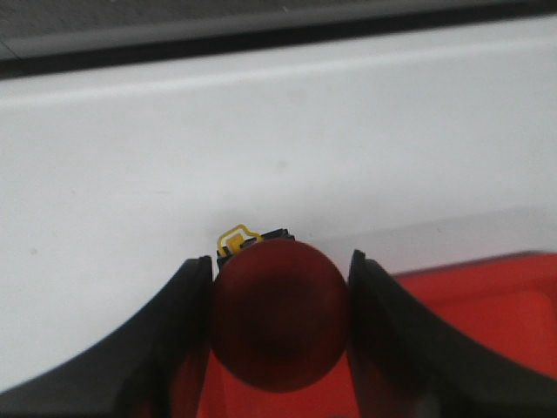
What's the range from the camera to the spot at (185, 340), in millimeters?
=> Around 88 mm.
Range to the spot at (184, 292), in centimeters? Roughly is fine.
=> It's about 10 cm away.
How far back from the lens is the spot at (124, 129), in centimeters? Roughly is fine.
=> Somewhere near 28 cm.
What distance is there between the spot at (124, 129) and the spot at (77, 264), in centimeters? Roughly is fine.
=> Looks like 9 cm.
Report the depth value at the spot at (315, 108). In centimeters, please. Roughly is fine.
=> Maybe 30 cm.
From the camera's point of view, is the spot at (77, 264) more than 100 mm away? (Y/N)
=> Y
